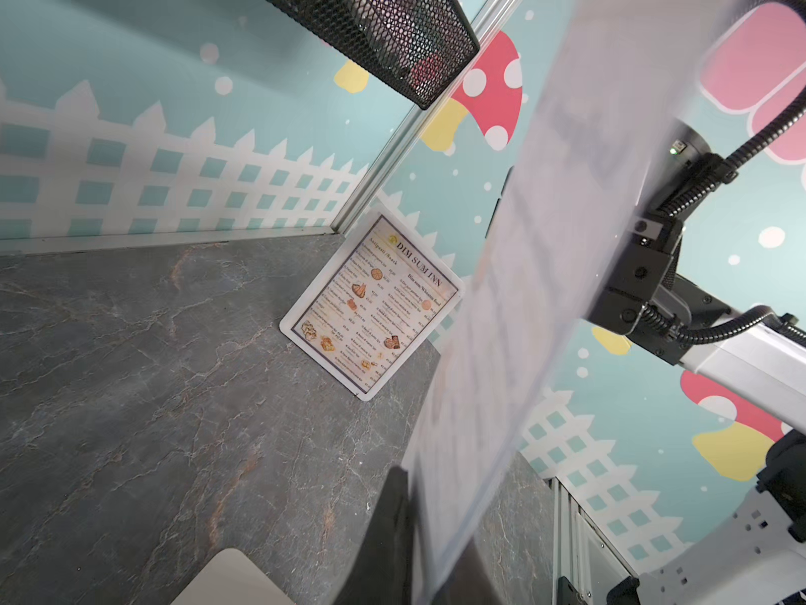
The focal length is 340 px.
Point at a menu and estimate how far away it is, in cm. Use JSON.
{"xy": [387, 293], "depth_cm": 46.3}
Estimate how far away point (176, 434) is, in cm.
31.3
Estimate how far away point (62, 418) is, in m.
0.267
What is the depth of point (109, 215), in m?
0.400
